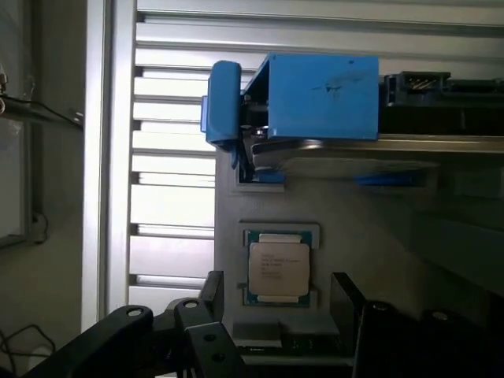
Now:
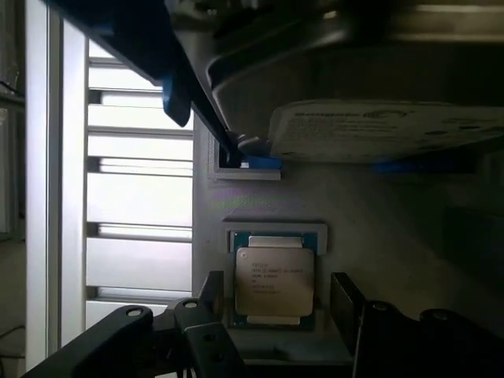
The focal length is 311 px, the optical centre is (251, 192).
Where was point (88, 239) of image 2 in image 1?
[131, 237]
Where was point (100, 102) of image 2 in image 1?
[140, 129]
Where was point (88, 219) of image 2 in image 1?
[131, 221]
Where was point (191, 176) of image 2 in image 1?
[214, 187]
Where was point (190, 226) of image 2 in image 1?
[212, 226]
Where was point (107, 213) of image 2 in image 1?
[145, 216]
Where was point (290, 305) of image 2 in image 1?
[291, 287]
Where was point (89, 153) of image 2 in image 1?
[133, 169]
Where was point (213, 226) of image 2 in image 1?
[230, 226]
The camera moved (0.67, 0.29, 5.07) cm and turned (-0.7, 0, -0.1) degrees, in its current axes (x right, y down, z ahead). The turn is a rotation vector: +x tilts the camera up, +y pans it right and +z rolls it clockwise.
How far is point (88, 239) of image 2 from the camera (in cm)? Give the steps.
Match in image 1: (131, 237)
Lens distortion: small
Corrected for the turn = (131, 237) rotated by (0.7, 0, 0.1) degrees = (131, 233)
Disparity in x = 131 - 88 = 43 px
Pixels from centre = 131 - 251 = -120 px
Depth = (focal length × move right - pixels from centre × move ahead) / disparity = (311 × 0.67 - (-120) × 5.07) / 43 = (208.37 - (-608.4)) / 43 = 816.77 / 43 = 19.0 cm
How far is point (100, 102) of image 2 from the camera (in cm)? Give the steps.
Match in image 1: (140, 129)
Lens distortion: small
Corrected for the turn = (140, 129) rotated by (0.7, 0, 0.1) degrees = (140, 125)
Disparity in x = 140 - 100 = 40 px
Pixels from centre = 140 - 251 = -111 px
Depth = (focal length × move right - pixels from centre × move ahead) / disparity = (311 × 0.67 - (-111) × 5.07) / 40 = (208.37 - (-562.77)) / 40 = 771.14 / 40 = 19.3 cm
